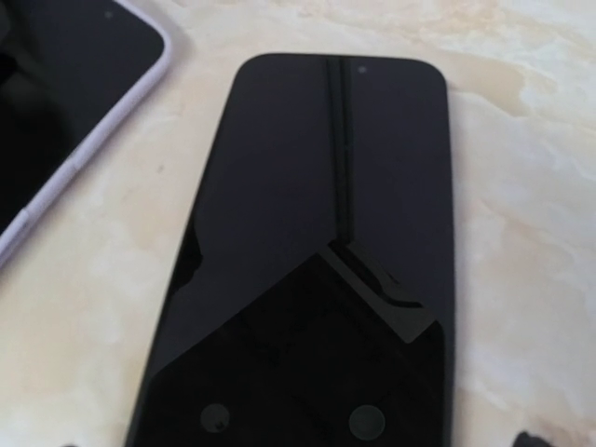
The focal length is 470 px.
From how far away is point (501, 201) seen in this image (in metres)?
0.13

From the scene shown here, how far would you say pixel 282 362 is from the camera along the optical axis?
0.11 m

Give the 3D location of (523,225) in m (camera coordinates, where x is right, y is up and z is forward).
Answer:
(0.066, -0.001, 0.129)

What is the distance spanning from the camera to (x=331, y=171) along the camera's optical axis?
13.3 cm

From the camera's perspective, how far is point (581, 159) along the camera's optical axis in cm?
14.1

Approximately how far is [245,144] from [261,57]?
0.134ft

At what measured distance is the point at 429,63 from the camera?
0.15 meters

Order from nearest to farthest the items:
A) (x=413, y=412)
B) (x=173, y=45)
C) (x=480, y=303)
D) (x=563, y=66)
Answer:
(x=413, y=412), (x=480, y=303), (x=563, y=66), (x=173, y=45)

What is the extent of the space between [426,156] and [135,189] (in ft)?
0.29

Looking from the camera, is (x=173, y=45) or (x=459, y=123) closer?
(x=459, y=123)

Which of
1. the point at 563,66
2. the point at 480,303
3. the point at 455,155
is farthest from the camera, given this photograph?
the point at 563,66

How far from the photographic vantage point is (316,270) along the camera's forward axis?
11.8cm

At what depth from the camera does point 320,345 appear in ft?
0.35

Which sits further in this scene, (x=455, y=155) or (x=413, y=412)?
(x=455, y=155)

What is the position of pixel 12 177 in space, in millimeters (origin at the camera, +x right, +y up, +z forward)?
(-93, 16, 144)

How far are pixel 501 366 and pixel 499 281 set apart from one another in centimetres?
2.3

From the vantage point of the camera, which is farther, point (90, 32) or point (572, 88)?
point (90, 32)

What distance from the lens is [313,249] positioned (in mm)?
121

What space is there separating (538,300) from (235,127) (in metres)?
0.10

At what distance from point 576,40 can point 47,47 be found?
8.74 inches

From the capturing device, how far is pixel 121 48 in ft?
0.57

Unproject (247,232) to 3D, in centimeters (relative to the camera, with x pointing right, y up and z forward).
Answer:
(-1.2, -0.2, 12.6)
